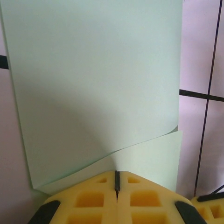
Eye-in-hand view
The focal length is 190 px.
| the sheet @ (92, 89) up/down from approach axis (gripper frame) | Up 4.6 centimeters |
| gripper lateral delta to the sheet @ (92, 89) | Left 1.1 centimeters |
| the sheet @ (92, 89) ahead of fingertips along the gripper's axis | 0.8 centimeters |
